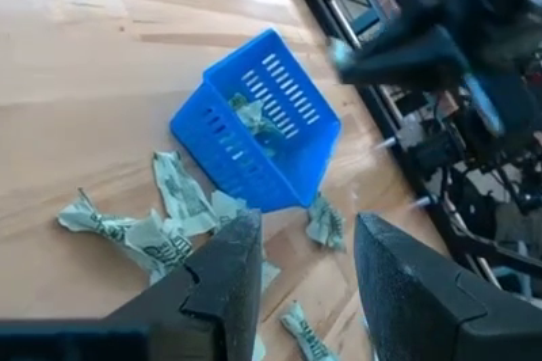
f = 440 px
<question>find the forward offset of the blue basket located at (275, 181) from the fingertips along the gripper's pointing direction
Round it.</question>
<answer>around 18 centimeters</answer>
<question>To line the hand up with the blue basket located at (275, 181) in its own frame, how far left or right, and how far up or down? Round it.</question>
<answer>1 centimeter left, 6 centimeters down</answer>
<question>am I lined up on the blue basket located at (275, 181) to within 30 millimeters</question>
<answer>nope</answer>
